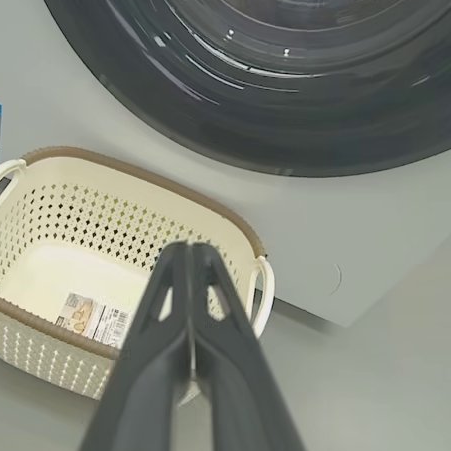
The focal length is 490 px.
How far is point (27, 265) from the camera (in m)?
0.604
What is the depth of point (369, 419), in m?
0.632
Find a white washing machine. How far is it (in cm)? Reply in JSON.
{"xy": [292, 7], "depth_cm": 51.4}
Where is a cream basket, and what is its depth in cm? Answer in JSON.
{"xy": [74, 229], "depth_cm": 62.7}
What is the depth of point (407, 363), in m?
0.721
